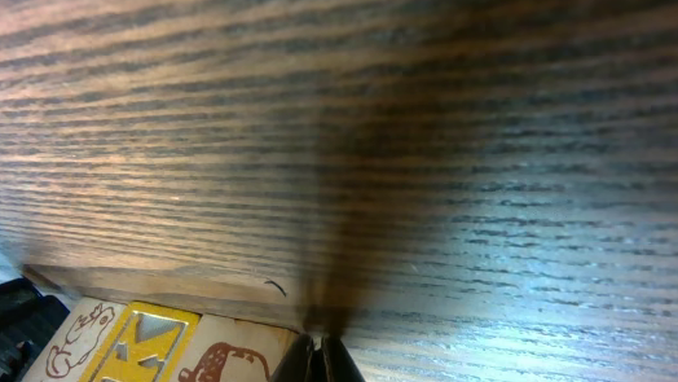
Pixel (186, 330) — depth? Use mm. No need to be exact. Write numbers in words.
one hundred eight millimetres

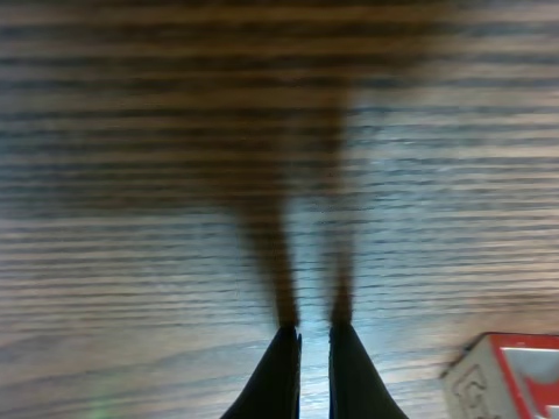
Pixel (19, 50) — depth? Use mm. No need to be exact. Write numbers in words.
fifty millimetres

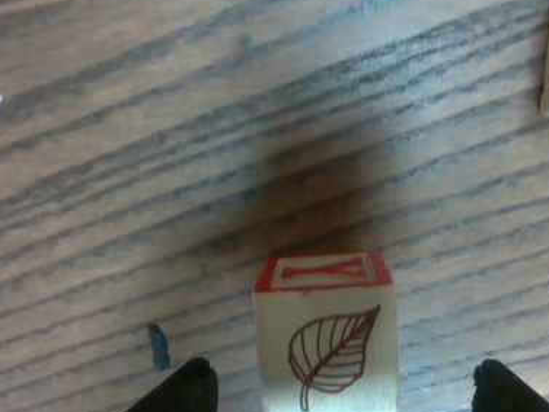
Pixel (481, 157) — depth? Use mm. No need to be exact. Write numbers in words.
one hundred sixteen millimetres

